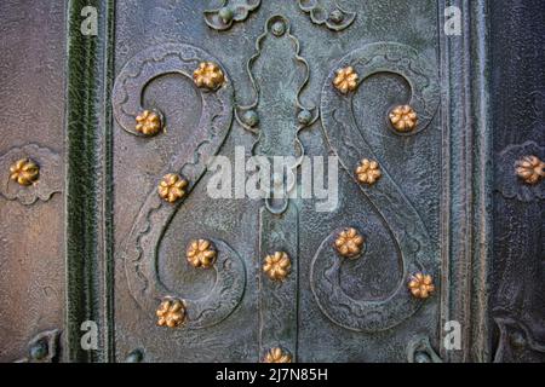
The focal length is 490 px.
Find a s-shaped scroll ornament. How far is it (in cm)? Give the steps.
Position in the image: (376, 192)
Opposite edges: (368, 330), (383, 42)
Apparent size = √((383 - 368)² + (330 - 42)²) = 288 px
Physical size ≈ 35.0 cm
Depth = focal length · physical size / apparent size = 490 · 35.0 / 288 = 59.5 cm
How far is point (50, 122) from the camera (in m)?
0.59
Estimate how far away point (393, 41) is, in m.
0.60
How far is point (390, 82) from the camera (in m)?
0.60
